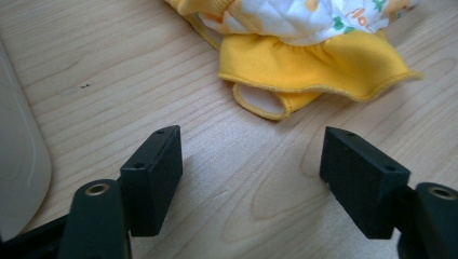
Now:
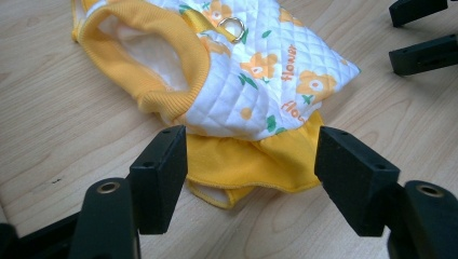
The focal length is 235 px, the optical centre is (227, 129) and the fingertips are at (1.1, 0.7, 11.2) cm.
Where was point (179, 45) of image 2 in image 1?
out of view
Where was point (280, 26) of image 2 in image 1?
out of view
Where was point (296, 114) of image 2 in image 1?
[364, 23]
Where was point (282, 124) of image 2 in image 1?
[350, 25]
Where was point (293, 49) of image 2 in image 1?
out of view
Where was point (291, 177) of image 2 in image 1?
[363, 82]
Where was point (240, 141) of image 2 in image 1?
[296, 48]
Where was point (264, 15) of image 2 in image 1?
out of view
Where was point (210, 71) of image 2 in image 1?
out of view
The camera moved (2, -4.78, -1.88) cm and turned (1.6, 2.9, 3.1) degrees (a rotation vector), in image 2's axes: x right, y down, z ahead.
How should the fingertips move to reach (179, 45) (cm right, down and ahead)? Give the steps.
Same point in image 1: out of view, so can't triangulate
Depth ≈ 14.9 cm
Right of the camera = (x - centre x) · depth / focal length = (179 - 227) · 14.9 / 235 = -3.0 cm
Down from the camera = (y - centre y) · depth / focal length = (45 - 129) · 14.9 / 235 = -5.3 cm
From the fingertips = (right, down, depth) - fingertips = (-3.0, -5.3, 14.9) - (1.1, 0.7, 11.2) = (-4.1, -6.0, 3.7) cm
Between the fingers? no
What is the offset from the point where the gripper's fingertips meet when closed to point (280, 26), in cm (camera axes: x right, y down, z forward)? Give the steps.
Same point in image 1: out of view, so can't triangulate
Depth ≈ 18.1 cm
Right of the camera = (x - centre x) · depth / focal length = (280 - 227) · 18.1 / 235 = 4.1 cm
Down from the camera = (y - centre y) · depth / focal length = (26 - 129) · 18.1 / 235 = -7.9 cm
From the fingertips = (right, down, depth) - fingertips = (4.1, -7.9, 18.1) - (1.1, 0.7, 11.2) = (3.0, -8.6, 6.9) cm
Between the fingers? no
